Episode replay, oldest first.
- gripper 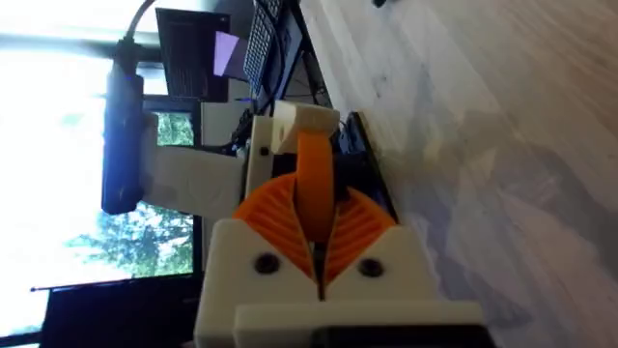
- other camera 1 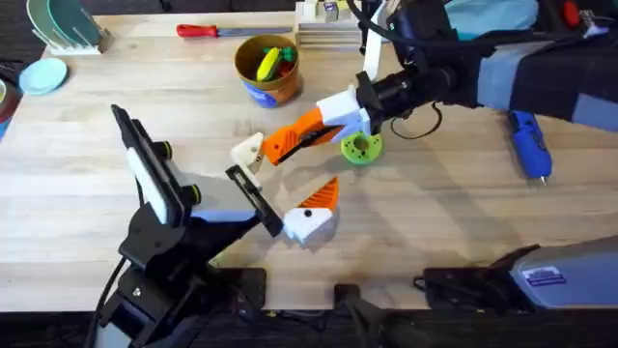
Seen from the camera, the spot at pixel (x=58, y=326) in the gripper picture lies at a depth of 1.46 meters.
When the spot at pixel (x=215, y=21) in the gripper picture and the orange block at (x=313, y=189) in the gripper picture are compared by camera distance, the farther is the spot at pixel (x=215, y=21) in the gripper picture.
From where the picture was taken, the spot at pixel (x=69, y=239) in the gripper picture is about 2.88 meters away.
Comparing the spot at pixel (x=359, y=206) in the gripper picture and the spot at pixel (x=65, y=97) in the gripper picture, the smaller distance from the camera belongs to the spot at pixel (x=359, y=206) in the gripper picture.
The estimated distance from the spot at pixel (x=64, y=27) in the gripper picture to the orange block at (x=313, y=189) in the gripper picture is 3.60 meters.
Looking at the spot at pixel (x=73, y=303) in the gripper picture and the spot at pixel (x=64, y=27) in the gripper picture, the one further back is the spot at pixel (x=64, y=27) in the gripper picture.
